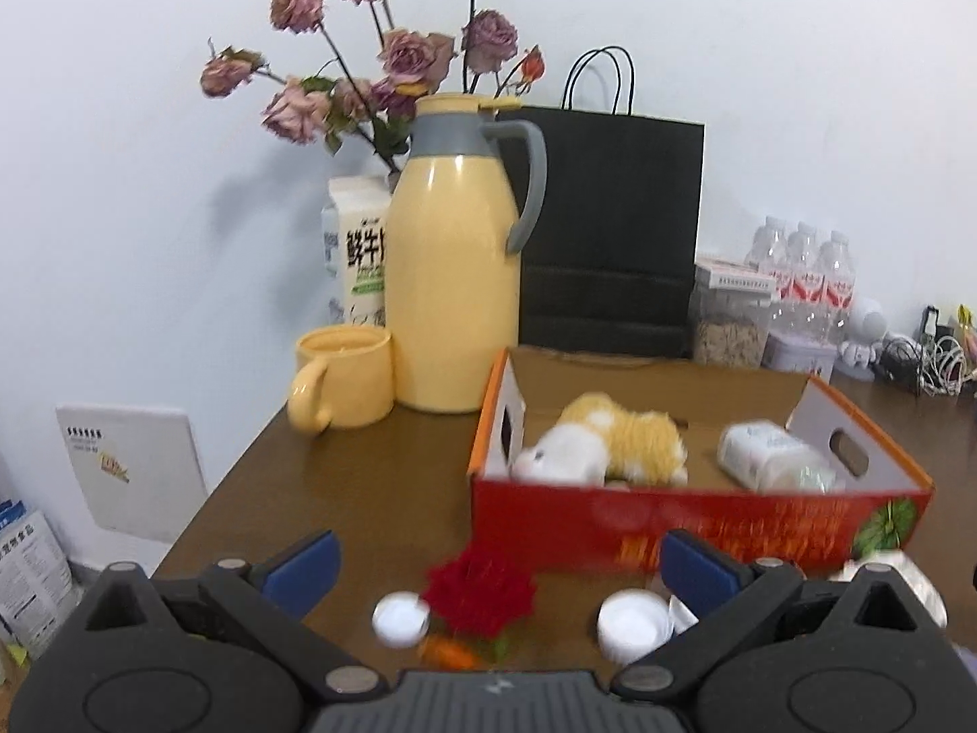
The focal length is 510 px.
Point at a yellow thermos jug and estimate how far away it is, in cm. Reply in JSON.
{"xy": [457, 230], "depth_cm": 43.7}
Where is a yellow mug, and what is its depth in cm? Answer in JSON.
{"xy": [344, 386], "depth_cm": 45.2}
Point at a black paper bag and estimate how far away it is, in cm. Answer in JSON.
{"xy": [610, 249], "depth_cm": 58.5}
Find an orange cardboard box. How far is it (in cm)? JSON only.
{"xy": [536, 525], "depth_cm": 28.2}
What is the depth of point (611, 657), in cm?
24.2
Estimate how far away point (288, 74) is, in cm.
57.7
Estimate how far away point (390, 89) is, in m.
0.423
